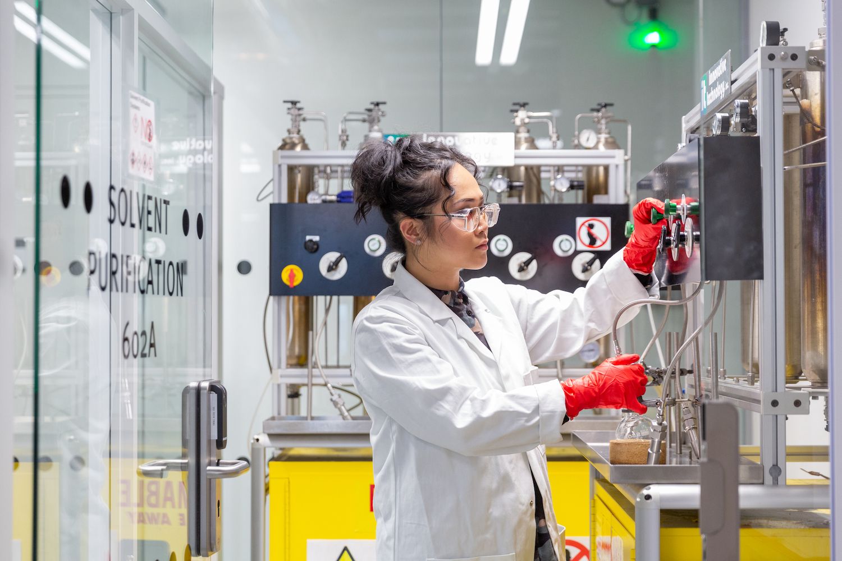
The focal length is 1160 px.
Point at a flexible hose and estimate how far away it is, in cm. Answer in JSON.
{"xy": [321, 372], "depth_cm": 296.4}
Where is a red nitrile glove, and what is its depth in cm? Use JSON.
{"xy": [608, 387], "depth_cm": 197.3}
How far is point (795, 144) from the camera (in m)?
1.965
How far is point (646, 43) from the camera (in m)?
3.787
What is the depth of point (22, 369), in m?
1.644
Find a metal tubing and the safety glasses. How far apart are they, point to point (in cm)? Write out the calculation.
Metal tubing: pixel (643, 303), depth ≈ 209.6 cm
Safety glasses: pixel (472, 216), depth ≈ 217.6 cm
Offset across the image ≈ 34.4 cm
Depth offset = 217.6 - 209.6 = 8.0 cm
Total distance = sqrt(offset across the image^2 + depth offset^2) = sqrt(34.4^2 + 8.0^2) = 35.3 cm
